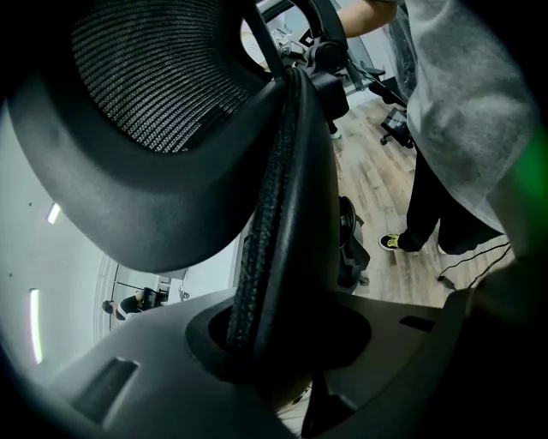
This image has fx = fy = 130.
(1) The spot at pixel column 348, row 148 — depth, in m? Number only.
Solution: 1.197
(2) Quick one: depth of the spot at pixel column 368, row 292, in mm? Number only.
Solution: 696
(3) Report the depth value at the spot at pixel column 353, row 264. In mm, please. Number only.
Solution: 392
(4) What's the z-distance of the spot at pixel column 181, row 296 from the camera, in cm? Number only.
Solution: 72.8
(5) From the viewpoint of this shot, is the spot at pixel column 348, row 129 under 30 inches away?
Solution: nope
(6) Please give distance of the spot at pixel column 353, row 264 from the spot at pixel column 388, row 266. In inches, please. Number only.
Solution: 23.2
